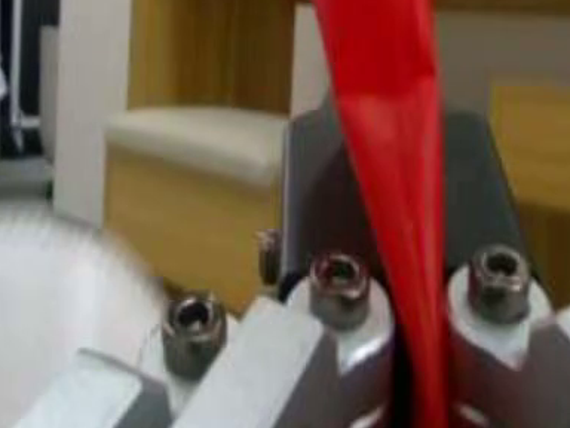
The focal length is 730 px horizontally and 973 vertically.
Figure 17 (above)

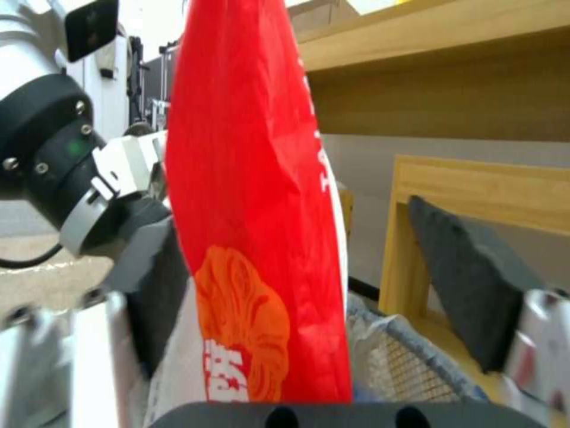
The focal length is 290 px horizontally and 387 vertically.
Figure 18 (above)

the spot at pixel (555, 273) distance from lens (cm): 90
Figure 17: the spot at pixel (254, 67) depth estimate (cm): 136
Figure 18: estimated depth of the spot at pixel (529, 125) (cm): 85
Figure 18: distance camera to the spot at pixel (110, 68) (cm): 210
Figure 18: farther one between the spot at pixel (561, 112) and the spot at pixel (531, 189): spot at pixel (561, 112)
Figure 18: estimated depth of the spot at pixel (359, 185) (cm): 137
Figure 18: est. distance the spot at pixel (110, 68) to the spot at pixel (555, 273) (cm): 262
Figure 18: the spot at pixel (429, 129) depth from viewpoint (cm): 104
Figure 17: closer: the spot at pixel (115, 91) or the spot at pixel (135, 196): spot at pixel (135, 196)
